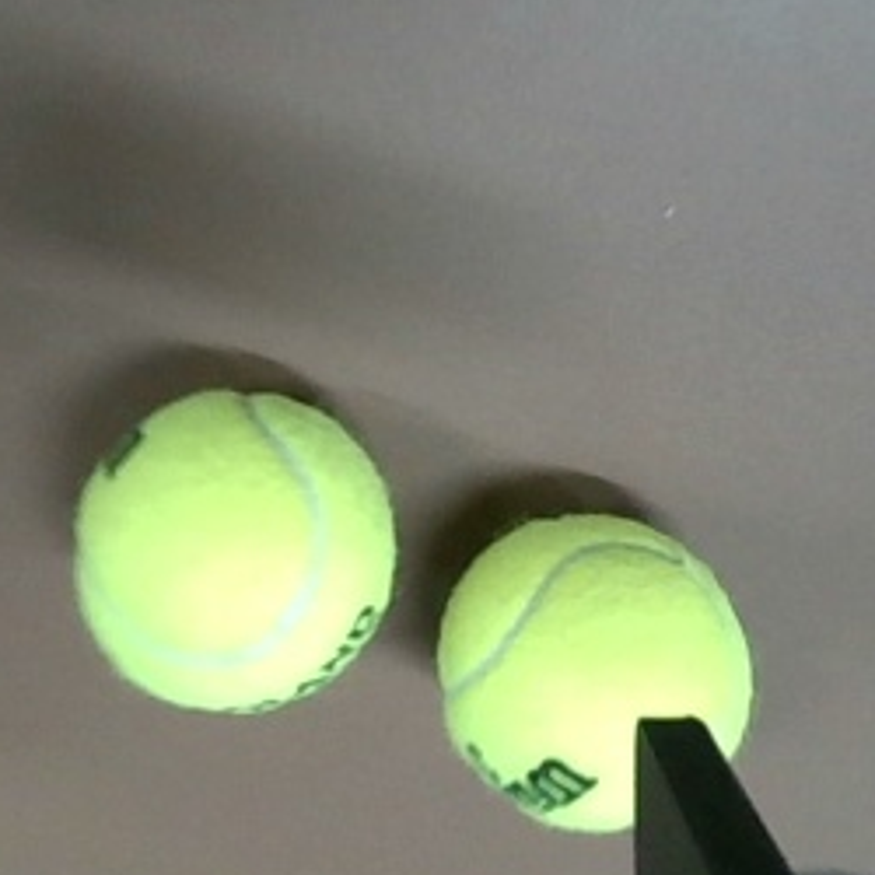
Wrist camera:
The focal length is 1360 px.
the ball at pixel (x=236, y=523)_width (centimeters): 6.1
camera range to the ball at pixel (x=236, y=523) (centimeters): 25.1
